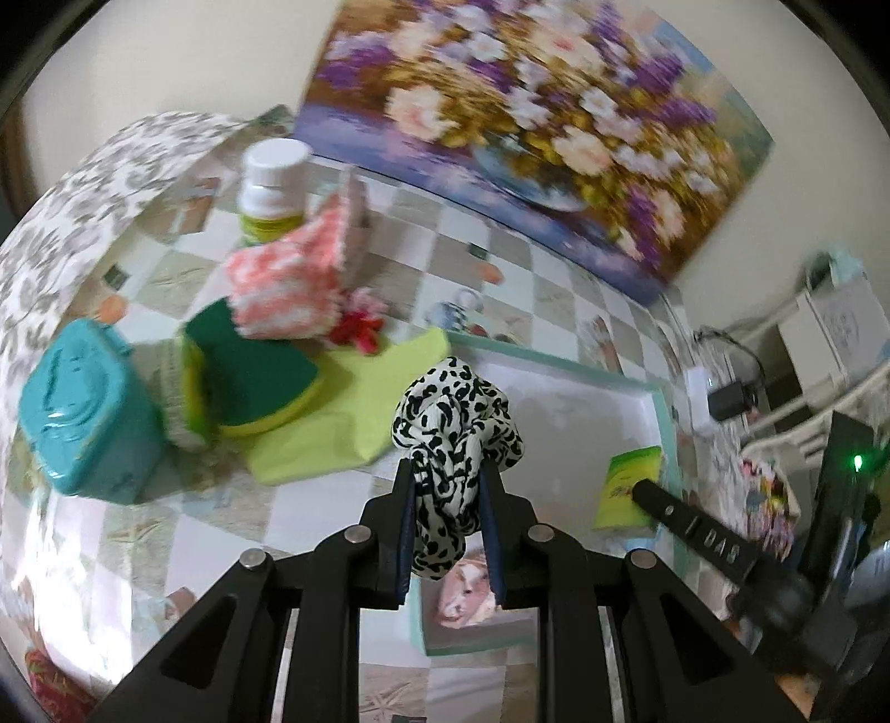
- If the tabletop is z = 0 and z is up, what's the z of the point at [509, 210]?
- 2.0 cm
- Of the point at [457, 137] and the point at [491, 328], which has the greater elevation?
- the point at [457, 137]
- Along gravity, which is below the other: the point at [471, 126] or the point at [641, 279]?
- the point at [641, 279]
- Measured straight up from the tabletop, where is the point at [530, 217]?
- 2.4 cm
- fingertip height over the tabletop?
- 10.7 cm
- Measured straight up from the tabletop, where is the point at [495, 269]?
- 0.0 cm
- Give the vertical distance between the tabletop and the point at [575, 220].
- 5.2 cm
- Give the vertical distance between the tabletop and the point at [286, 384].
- 2.9 cm
